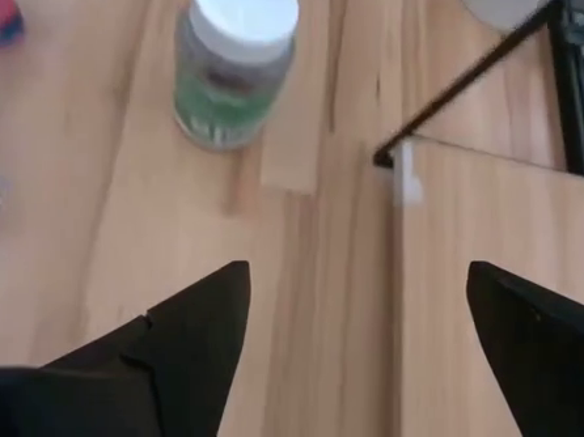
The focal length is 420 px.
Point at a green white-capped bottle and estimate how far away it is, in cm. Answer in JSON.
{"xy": [236, 26], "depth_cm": 19.2}
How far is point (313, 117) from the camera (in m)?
0.327
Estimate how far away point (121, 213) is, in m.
0.260
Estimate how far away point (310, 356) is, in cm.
27.6
